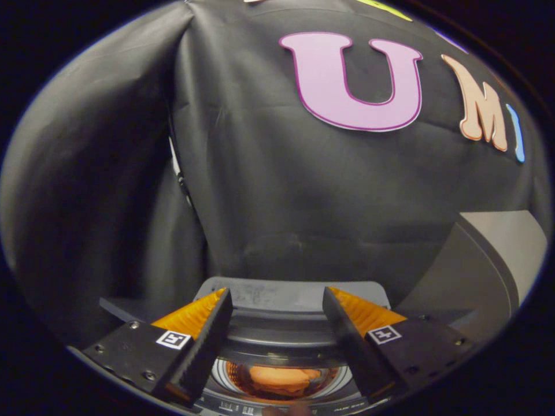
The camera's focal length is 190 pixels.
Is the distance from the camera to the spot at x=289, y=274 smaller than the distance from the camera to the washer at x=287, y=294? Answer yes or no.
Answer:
no
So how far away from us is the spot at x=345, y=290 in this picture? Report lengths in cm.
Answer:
30.4 cm
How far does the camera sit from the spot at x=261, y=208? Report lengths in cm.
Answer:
44.9 cm
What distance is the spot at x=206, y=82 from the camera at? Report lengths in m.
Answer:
0.269 m
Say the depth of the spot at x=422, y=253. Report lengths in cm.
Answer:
43.1 cm
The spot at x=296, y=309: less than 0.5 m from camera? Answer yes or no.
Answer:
yes
